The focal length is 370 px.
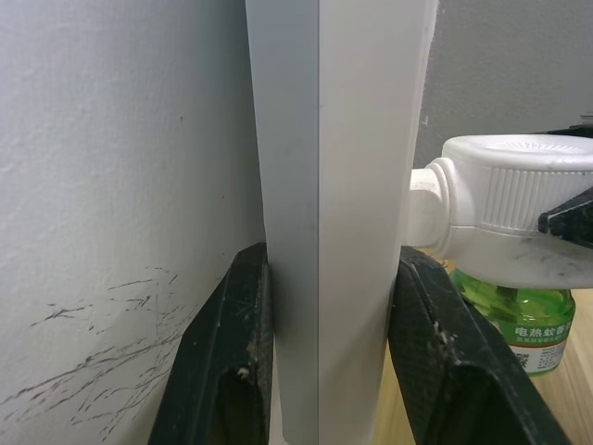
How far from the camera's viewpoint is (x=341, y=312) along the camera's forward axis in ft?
0.25

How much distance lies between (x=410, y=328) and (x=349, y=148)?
0.122 ft

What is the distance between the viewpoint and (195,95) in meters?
0.09

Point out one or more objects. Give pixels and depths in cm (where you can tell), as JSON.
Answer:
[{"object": "heater", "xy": [519, 217], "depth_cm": 9.1}, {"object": "green liquid bottle", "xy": [521, 314]}]

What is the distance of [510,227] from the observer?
0.09 m

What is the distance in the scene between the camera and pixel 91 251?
0.08 m

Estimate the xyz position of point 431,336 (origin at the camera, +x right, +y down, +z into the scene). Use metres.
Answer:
(0.023, 0.020, 0.062)

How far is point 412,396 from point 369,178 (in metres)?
0.04

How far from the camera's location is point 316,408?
0.09 m

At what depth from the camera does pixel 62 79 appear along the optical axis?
63mm

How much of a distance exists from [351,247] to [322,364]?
0.099 feet

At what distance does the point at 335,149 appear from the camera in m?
0.06

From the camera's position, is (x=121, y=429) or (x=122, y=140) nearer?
(x=122, y=140)

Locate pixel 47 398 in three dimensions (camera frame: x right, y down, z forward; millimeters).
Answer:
(-53, 38, 76)

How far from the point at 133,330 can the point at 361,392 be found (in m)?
0.06

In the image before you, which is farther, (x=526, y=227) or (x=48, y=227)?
(x=526, y=227)

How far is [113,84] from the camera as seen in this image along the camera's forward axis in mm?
71
